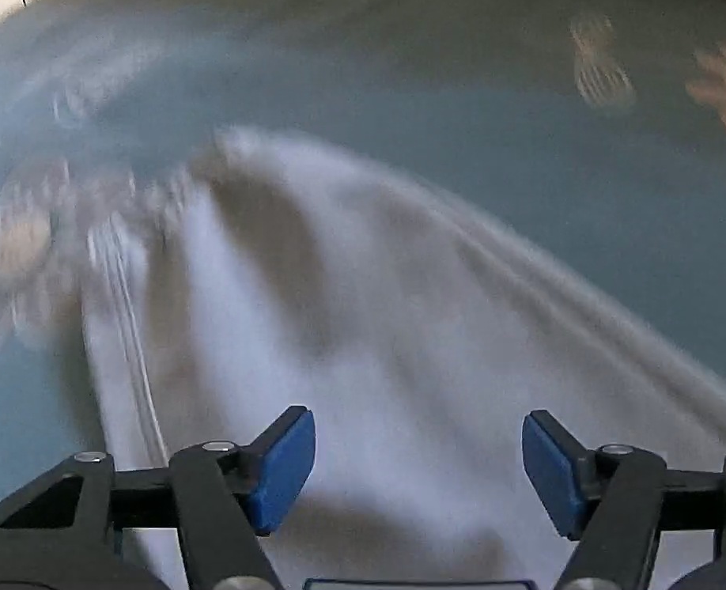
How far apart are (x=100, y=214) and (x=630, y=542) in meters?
0.314

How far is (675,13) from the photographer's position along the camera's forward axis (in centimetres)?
34.8

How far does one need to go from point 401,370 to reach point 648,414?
89 mm

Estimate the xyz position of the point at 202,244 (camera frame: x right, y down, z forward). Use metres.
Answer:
(-0.070, -0.021, 0.249)

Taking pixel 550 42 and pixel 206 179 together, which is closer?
pixel 206 179

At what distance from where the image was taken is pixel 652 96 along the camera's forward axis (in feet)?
0.946

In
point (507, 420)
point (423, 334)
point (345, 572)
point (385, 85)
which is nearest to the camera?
point (345, 572)

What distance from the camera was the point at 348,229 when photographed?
0.247 meters

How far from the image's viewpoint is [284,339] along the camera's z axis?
8.88 inches

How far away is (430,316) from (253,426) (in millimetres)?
78

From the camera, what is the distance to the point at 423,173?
276 millimetres

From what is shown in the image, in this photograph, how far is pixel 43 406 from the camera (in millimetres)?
229

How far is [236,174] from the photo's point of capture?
0.850 feet

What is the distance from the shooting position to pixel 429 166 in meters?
0.278

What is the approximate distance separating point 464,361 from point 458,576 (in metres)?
0.077

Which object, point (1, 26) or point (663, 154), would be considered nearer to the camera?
point (663, 154)

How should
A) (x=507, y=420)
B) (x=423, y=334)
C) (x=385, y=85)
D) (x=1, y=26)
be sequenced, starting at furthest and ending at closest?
(x=1, y=26), (x=385, y=85), (x=423, y=334), (x=507, y=420)

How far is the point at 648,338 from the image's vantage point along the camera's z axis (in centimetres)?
19.6

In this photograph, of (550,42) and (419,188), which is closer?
(419,188)

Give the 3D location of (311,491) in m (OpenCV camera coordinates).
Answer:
(-0.017, 0.064, 0.185)

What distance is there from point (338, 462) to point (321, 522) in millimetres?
22

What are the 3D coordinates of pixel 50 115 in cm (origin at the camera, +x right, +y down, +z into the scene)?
(-25.6, -14.2, 41.2)

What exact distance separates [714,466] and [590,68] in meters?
0.248
